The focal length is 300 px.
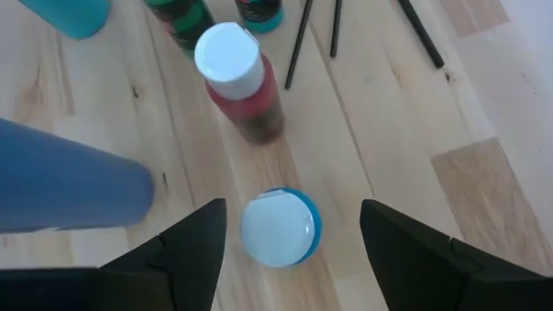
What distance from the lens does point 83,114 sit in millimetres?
233

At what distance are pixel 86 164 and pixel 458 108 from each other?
0.229 m

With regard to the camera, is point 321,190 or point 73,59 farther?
point 73,59

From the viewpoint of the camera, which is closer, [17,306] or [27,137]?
[17,306]

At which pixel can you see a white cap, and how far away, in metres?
(280, 226), 0.103 metres

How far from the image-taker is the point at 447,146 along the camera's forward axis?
197 millimetres

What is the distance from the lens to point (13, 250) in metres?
0.217

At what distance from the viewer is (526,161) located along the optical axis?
0.623 ft

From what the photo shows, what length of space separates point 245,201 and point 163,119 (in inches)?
3.50

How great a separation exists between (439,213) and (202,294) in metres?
0.167

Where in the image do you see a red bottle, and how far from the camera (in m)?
(240,80), 0.122 m

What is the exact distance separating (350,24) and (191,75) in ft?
0.414

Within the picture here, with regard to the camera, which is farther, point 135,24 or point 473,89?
point 135,24

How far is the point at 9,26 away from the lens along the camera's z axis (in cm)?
25.9

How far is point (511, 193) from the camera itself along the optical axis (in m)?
0.187

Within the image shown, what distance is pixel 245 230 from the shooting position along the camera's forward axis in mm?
105

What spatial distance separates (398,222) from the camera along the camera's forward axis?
0.084m

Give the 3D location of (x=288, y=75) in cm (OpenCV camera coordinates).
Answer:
(0.9, -5.8, 21.8)

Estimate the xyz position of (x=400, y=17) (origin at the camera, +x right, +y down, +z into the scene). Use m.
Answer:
(0.091, -0.101, 0.218)
